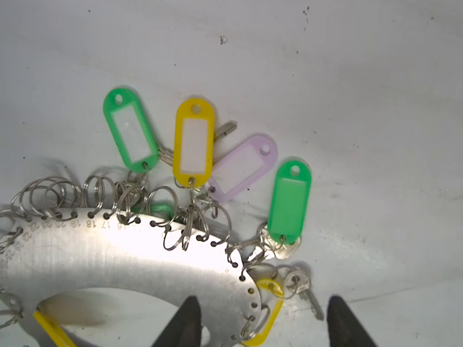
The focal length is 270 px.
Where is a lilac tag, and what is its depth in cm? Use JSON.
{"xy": [252, 159], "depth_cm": 16.8}
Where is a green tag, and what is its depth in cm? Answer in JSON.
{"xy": [123, 112], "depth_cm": 16.5}
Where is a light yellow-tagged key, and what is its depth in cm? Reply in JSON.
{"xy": [268, 284], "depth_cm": 17.8}
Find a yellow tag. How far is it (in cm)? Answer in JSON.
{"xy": [65, 344], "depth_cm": 18.0}
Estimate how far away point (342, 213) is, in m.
0.172
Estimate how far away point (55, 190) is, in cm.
17.5
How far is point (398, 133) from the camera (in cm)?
16.4
